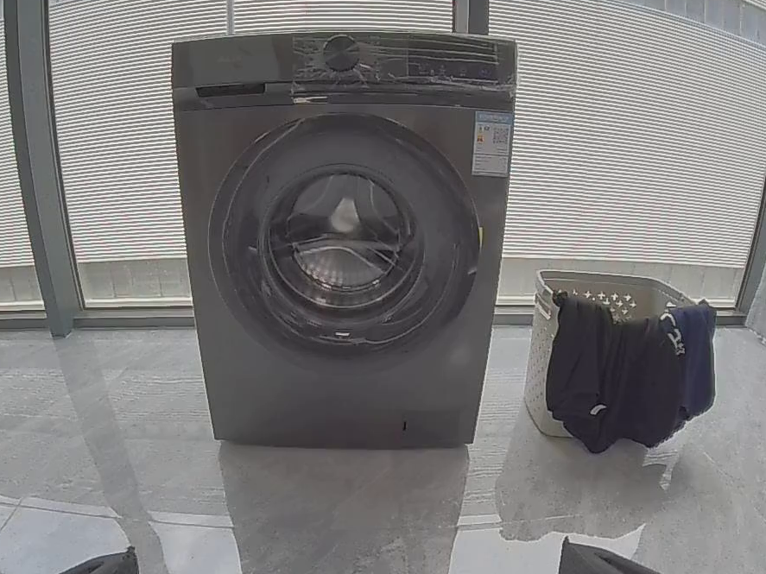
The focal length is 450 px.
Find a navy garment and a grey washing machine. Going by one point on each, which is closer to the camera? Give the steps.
Navy garment: at (693, 320), depth ≈ 81.9 cm
Grey washing machine: at (342, 164), depth ≈ 74.0 cm
Comparison: 74.0 < 81.9
Answer: grey washing machine
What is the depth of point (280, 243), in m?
0.836
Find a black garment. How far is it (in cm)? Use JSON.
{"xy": [612, 375], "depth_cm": 87.1}
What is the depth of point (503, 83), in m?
0.659
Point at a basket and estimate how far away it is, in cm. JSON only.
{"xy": [636, 298], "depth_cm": 107.1}
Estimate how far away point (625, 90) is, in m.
1.340
